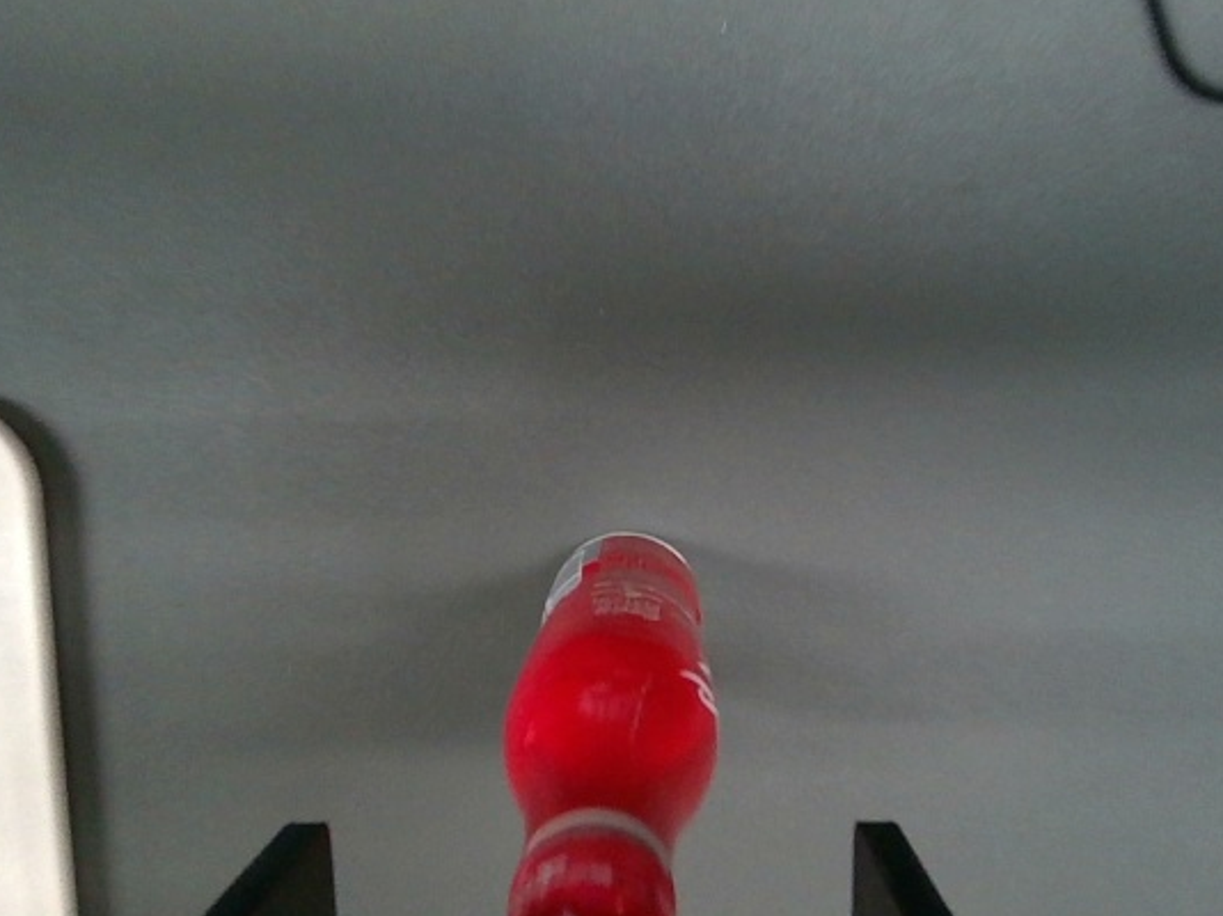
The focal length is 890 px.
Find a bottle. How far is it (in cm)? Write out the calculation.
Location: (610, 717)
Edge pixels: (509, 779), (708, 779)
Size in the image = 708 - 509 = 199 px
Actual size ≈ 4.1 cm
Depth = focal length · actual size / size in the image = 890 · 4.1 / 199 = 18.3 cm
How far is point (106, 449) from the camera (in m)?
0.304
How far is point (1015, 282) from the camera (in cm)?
28.9
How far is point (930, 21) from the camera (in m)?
0.272
